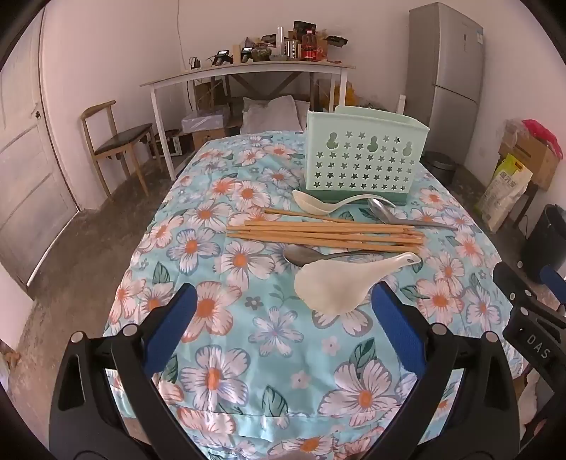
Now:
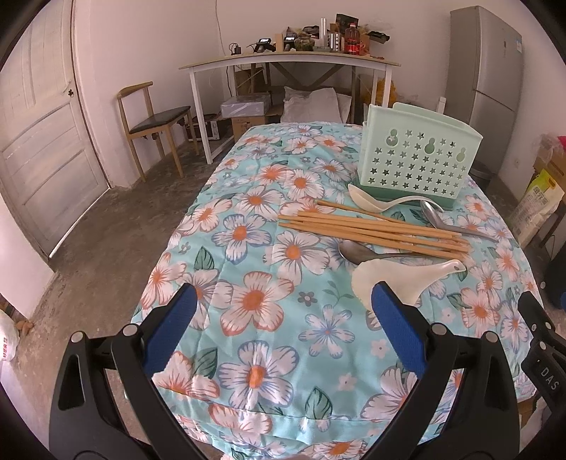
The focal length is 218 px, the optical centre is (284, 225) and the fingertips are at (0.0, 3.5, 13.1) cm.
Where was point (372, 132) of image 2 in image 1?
[312, 137]
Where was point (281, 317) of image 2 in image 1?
[230, 322]
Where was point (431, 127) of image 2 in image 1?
[372, 126]
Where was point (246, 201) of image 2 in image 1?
[197, 216]
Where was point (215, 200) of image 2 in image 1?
[170, 217]
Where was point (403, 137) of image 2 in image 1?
[343, 138]
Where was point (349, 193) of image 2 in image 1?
[294, 199]
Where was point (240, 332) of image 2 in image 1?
[195, 338]
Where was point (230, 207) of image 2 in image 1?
[182, 223]
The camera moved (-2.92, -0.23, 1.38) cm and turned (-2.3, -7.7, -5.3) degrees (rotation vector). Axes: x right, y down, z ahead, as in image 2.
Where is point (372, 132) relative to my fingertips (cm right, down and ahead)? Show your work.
In image 1: (312, 137)
Lens distortion: too large to triangulate
Estimated depth ≈ 24.2 cm
Right of the camera ≈ 11.1 cm
Down from the camera ≈ -11.7 cm
Offset = (right, down, depth) − fingertips = (11.1, -11.7, 24.2) − (0.0, 3.5, 13.1) = (11.1, -15.2, 11.1) cm
Between the fingers? no
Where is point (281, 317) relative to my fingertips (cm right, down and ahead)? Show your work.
In image 1: (230, 322)
Lens distortion: too large to triangulate
Estimated depth ≈ 17.9 cm
Right of the camera ≈ -0.3 cm
Down from the camera ≈ 8.1 cm
Offset = (right, down, depth) − fingertips = (-0.3, 8.1, 17.9) − (0.0, 3.5, 13.1) = (-0.3, 4.6, 4.8) cm
Between the fingers? no
